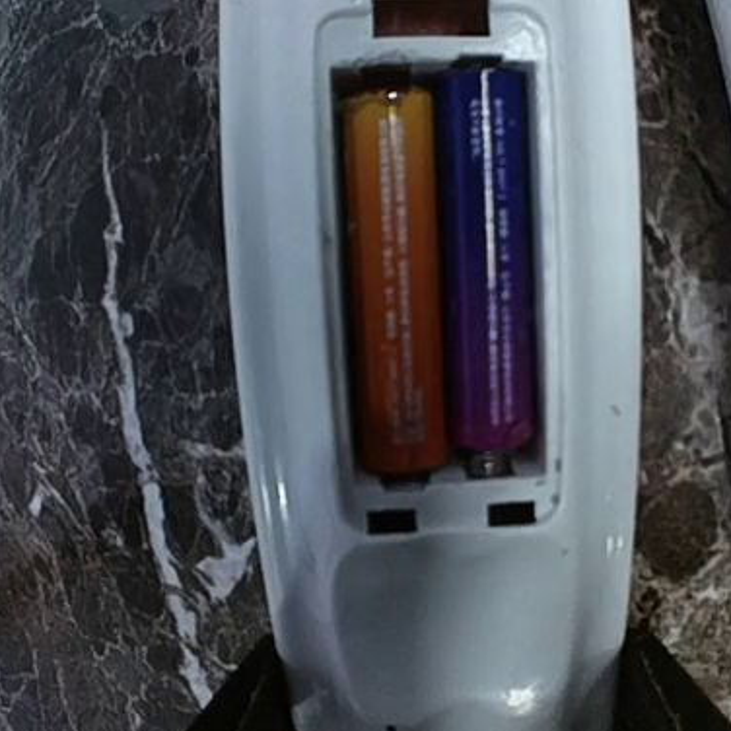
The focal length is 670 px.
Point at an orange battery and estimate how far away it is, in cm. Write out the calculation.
Location: (387, 123)
Endpoints: (387, 90), (400, 474)
Apparent size = √((400 − 387)² + (474 − 90)²) = 384 px
Real size ≈ 4.2 cm
Depth = focal length × real size / apparent size = 670 × 4.2 / 384 = 7.3 cm
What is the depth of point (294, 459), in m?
0.072
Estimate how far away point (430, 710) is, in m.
0.076
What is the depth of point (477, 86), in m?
0.067
